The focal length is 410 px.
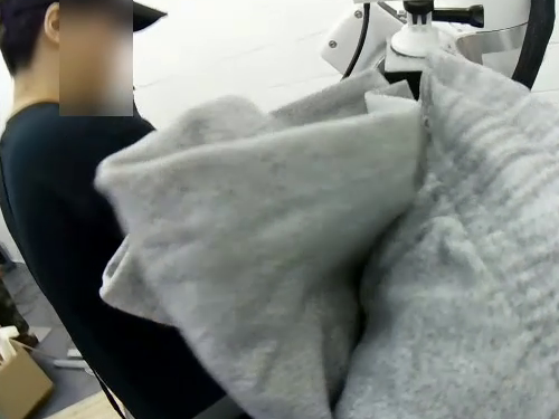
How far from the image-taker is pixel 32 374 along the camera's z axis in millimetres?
2134

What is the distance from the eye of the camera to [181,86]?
6.139ft

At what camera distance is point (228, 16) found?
163.2 centimetres

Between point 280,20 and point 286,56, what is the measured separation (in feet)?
0.521

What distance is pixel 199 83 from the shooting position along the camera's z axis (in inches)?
72.06

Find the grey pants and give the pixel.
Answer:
[394,264]

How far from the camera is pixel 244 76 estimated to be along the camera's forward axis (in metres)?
1.744

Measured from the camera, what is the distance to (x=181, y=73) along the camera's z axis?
183.8 cm

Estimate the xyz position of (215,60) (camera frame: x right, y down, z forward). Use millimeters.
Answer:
(-299, -676, 1752)

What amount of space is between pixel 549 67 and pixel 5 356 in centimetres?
337.5

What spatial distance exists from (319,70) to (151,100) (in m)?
0.892

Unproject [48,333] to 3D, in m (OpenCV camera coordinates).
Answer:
(-1.703, 0.908, 2.546)

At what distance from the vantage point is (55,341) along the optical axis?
245.1 cm

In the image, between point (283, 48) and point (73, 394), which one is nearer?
point (283, 48)

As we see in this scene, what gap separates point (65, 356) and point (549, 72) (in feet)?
10.035

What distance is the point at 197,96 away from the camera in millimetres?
1869
